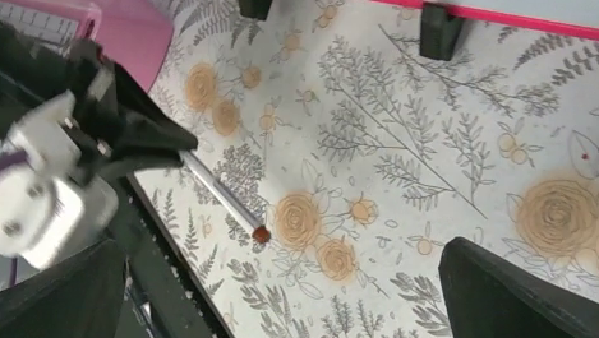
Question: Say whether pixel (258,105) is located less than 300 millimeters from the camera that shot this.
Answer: no

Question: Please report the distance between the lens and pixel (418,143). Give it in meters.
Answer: 0.34 meters

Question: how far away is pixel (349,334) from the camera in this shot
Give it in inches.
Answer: 14 inches

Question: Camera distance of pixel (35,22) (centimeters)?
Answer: 42 centimeters

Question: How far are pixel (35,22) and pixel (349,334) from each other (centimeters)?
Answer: 33 centimeters

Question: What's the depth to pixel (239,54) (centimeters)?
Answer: 43 centimeters

